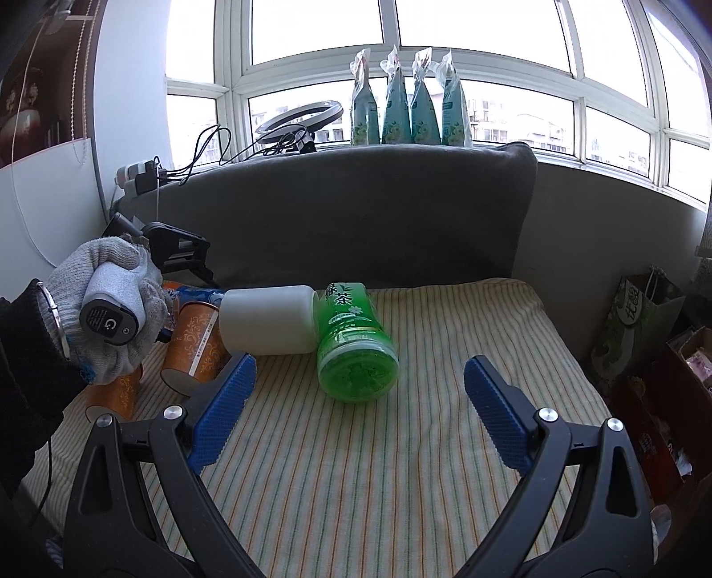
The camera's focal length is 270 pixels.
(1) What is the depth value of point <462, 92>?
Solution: Depth: 410 mm.
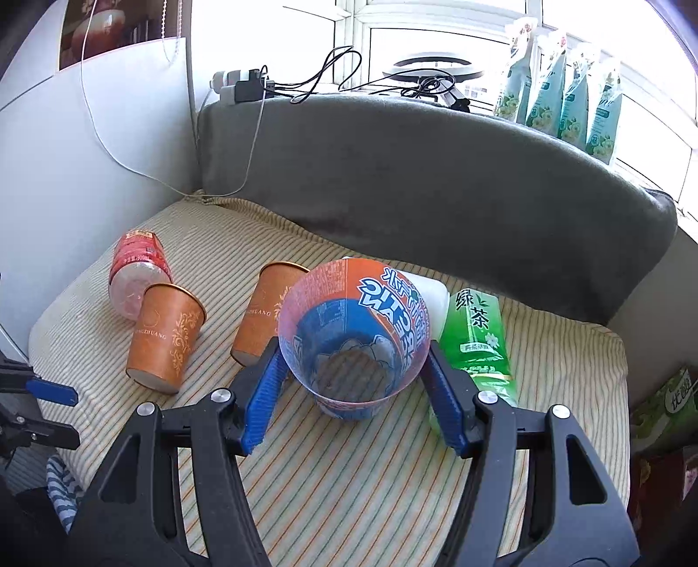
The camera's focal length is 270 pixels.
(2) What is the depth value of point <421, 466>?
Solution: Depth: 158 mm.
